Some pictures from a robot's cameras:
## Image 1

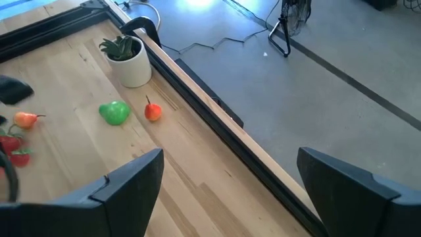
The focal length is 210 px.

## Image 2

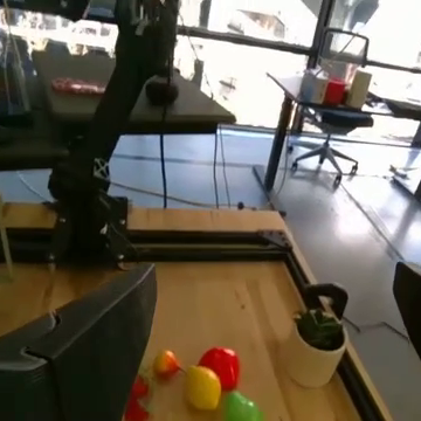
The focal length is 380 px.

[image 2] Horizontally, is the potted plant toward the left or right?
Right.
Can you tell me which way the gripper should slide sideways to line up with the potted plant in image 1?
Left.
